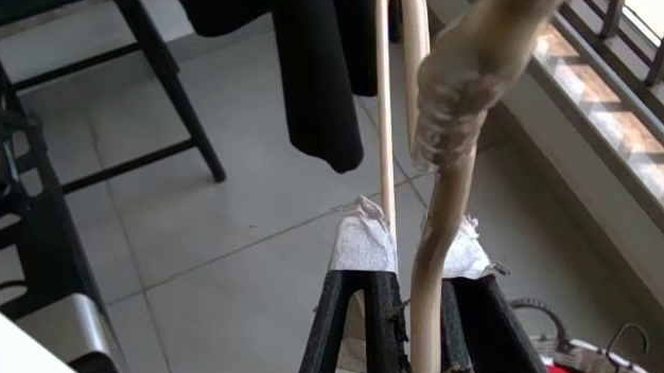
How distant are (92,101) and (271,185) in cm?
54.7

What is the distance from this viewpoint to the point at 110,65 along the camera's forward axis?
179.3cm

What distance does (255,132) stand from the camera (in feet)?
5.246

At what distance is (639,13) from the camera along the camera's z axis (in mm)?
1165

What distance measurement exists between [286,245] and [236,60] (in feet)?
1.851

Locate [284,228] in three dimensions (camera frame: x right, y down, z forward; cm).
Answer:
(-9.9, 8.9, 143.4)

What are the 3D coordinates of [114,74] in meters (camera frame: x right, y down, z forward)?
(-0.548, -0.277, 1.772)

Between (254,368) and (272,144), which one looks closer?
(254,368)

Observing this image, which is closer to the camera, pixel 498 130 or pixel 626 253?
pixel 626 253

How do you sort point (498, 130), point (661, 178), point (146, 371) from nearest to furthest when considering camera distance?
point (661, 178), point (146, 371), point (498, 130)

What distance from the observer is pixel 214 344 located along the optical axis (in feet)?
4.252

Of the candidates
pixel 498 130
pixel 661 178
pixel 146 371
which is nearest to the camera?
pixel 661 178

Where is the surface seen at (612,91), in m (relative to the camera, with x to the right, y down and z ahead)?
(0.478, -0.161, 1.187)

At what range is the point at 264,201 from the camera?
1.479 meters

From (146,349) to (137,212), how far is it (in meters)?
0.330

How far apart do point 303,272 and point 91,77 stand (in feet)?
2.661

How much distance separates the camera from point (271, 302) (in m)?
1.335

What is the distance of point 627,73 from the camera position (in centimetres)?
115.2

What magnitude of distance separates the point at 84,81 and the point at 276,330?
2.883ft

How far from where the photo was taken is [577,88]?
120.4 cm

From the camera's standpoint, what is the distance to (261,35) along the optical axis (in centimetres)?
179.3

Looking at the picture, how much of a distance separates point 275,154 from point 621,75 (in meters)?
0.735

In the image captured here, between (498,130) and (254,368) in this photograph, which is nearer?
(254,368)
